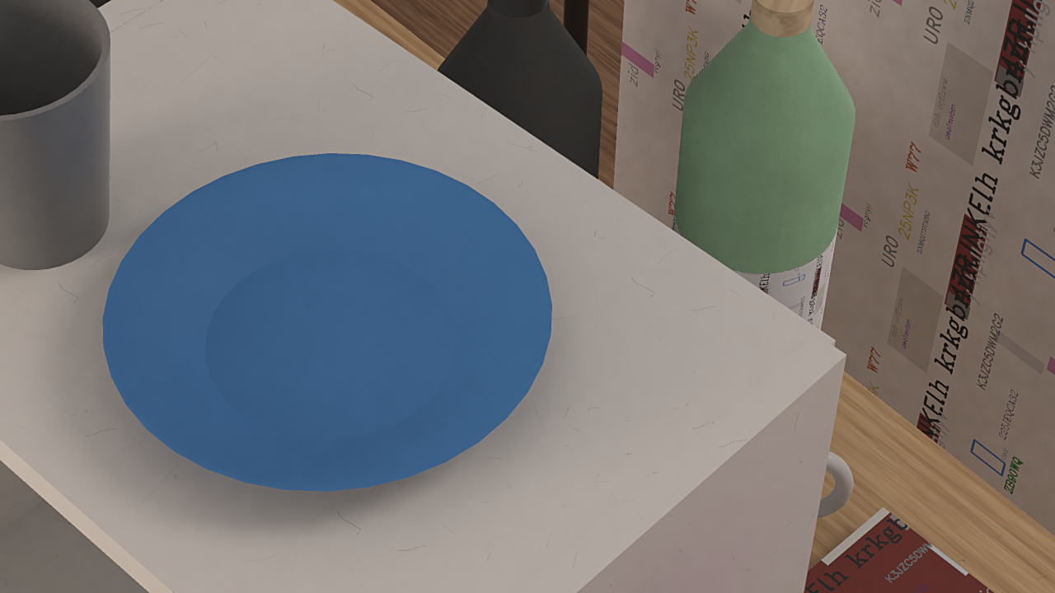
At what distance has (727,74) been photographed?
1.155 meters

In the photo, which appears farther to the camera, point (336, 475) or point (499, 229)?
point (499, 229)

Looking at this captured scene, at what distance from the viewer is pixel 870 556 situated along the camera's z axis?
4.136 feet

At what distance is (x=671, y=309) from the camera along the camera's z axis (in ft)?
3.279

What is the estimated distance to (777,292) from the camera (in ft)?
4.027

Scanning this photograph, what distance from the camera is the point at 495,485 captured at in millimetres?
935

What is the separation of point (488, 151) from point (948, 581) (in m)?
0.380

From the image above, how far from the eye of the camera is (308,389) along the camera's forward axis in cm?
96.2

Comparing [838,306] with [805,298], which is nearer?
[805,298]

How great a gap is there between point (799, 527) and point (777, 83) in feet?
0.742

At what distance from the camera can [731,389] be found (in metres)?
0.970

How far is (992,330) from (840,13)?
26.5cm

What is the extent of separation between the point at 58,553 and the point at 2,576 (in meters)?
0.032

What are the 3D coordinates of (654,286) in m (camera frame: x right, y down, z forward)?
(0.055, -0.004, 1.008)

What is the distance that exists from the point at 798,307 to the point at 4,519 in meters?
0.446

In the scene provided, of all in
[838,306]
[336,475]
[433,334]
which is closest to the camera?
[336,475]

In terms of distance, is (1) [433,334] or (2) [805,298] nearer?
(1) [433,334]

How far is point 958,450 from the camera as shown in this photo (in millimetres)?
1835

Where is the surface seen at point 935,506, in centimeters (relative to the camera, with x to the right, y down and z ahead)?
(23.1, 11.8, 130.8)

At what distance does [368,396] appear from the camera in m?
0.960

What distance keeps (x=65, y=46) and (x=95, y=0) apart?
24.32 inches

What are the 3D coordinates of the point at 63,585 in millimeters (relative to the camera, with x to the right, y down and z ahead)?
(-249, 156, 1244)

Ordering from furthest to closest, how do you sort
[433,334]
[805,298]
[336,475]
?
[805,298], [433,334], [336,475]
